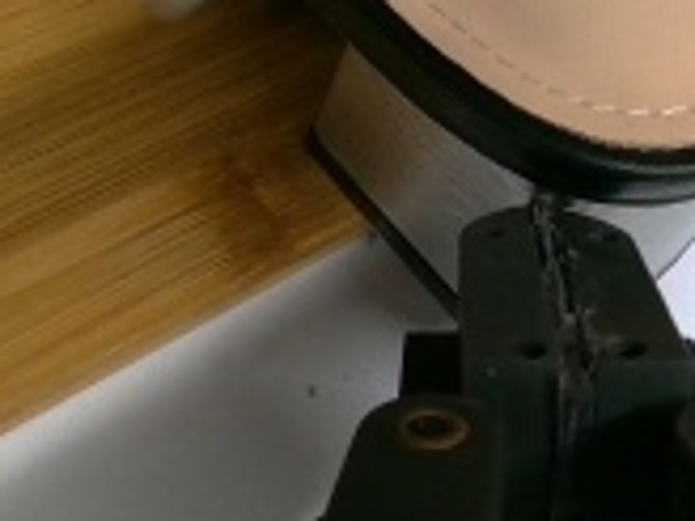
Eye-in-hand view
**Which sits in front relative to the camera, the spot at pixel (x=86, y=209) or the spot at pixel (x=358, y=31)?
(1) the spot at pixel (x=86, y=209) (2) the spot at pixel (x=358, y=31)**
(2) the spot at pixel (x=358, y=31)

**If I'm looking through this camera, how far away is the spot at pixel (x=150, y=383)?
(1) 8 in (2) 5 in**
(2) 5 in

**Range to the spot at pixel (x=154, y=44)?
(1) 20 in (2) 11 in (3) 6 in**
(3) 6 in

